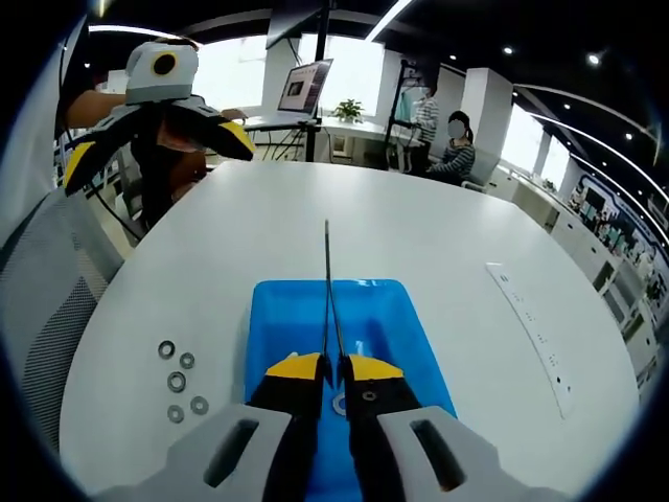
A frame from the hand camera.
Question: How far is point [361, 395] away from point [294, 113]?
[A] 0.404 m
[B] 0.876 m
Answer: B

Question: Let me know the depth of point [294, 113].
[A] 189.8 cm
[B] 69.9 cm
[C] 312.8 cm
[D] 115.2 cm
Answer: B

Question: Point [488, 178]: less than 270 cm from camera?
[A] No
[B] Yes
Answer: B

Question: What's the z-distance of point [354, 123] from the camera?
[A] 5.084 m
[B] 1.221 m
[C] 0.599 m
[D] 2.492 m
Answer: D

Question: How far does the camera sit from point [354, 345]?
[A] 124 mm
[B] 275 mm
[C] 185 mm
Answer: C

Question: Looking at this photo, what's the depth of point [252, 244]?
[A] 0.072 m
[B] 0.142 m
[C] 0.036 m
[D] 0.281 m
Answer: D

